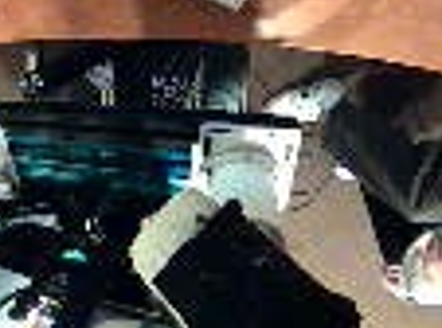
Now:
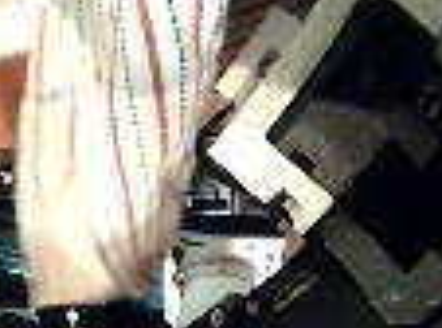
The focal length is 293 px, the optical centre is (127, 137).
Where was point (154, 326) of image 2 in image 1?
hidden
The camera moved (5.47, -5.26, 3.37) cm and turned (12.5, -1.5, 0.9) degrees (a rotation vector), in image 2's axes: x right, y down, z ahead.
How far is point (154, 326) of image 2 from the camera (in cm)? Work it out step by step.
Same point in image 1: hidden, so can't triangulate
Estimated depth ~ 39.2 cm
